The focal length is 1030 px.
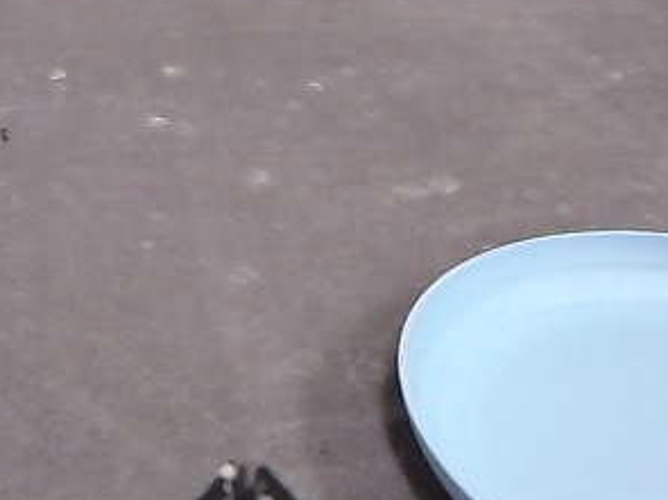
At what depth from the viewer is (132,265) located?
39.7 cm

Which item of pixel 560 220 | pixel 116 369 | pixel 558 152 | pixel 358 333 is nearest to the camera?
pixel 116 369

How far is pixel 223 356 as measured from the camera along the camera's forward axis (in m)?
0.351

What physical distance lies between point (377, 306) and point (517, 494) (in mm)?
108

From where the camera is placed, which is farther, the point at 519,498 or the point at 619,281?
the point at 619,281

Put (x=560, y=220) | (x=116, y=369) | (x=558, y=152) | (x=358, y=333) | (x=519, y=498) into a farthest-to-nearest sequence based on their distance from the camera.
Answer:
(x=558, y=152)
(x=560, y=220)
(x=358, y=333)
(x=116, y=369)
(x=519, y=498)

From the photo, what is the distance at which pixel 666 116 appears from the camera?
580mm

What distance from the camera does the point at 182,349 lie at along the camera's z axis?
0.352 m

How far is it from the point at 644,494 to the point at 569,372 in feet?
0.195

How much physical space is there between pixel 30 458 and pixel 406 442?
0.115 m

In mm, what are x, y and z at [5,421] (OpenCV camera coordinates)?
(-102, 53, 310)

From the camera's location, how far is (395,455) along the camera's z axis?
0.316m

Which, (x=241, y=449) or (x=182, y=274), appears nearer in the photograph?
(x=241, y=449)

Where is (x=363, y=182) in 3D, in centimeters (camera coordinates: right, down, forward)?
(1.3, -3.1, 48.1)

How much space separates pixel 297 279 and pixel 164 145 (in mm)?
134

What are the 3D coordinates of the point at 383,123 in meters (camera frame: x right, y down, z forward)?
(0.026, -0.066, 0.543)

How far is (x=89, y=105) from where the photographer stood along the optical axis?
20.95 inches

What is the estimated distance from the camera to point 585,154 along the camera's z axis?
1.734ft

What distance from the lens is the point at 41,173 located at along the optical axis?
1.507 ft

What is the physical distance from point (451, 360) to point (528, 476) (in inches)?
2.09

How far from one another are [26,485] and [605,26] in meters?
0.549

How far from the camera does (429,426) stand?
31.5cm
